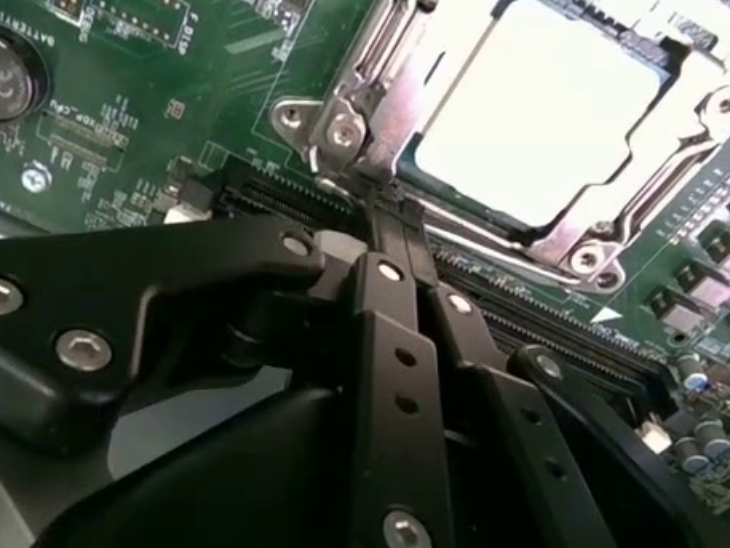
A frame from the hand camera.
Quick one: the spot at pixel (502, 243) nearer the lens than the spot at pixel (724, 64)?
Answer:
No.
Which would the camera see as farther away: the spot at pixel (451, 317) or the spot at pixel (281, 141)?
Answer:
The spot at pixel (281, 141).
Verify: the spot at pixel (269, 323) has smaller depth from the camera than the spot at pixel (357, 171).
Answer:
Yes.
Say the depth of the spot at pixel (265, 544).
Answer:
About 6.4 centimeters.
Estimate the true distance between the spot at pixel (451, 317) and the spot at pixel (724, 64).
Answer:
About 8.1 centimeters.
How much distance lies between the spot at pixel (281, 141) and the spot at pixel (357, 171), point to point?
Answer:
About 2.0 centimeters.
